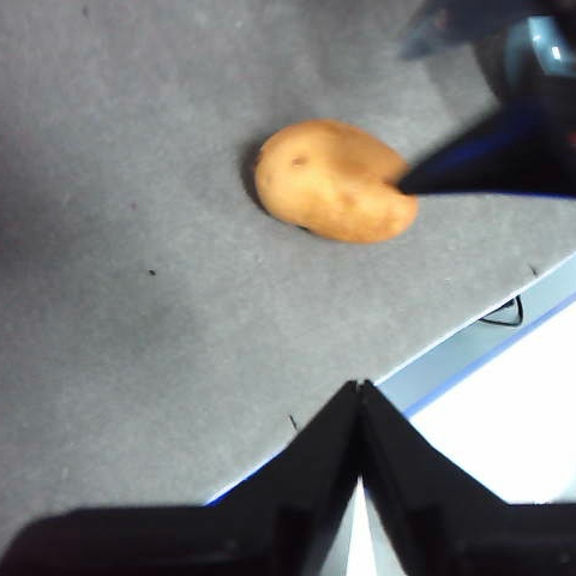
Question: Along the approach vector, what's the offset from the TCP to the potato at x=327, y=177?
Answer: about 0.177 metres

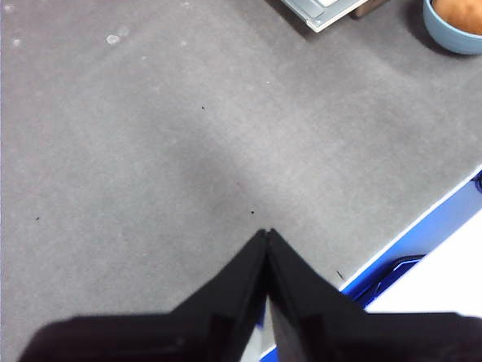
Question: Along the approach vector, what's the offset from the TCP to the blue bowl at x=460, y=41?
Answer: about 0.332 metres

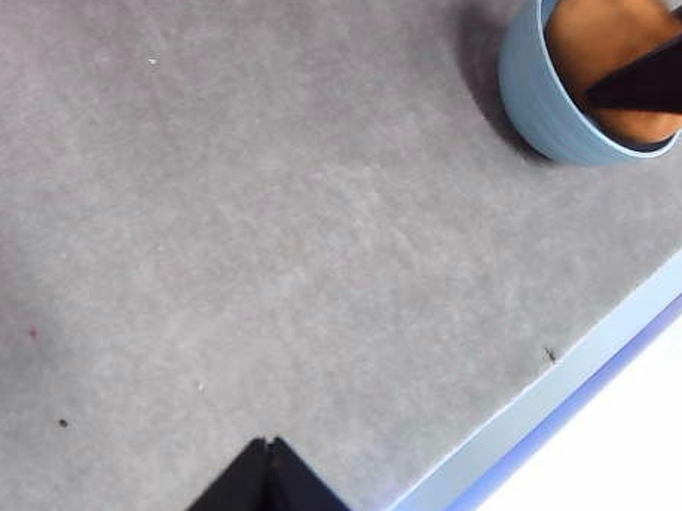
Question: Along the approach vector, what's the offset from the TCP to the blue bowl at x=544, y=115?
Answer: about 0.279 metres

